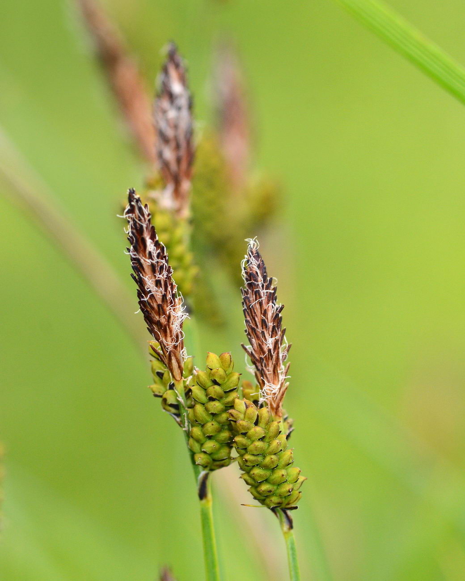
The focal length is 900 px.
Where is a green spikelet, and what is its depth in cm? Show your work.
Pixel: (174, 243)
Edge pixels: (152, 178), (192, 292)
Span in pixels = sqrt((192 - 152)**2 + (292 - 178)**2) = 121 px
Physical span ~ 1.4 cm
Depth = focal length * physical span / span in pixels = 900 * 1.4 / 121 = 10.4 cm
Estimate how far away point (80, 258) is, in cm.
13.5
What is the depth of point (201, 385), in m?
0.082
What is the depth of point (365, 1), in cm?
8.8
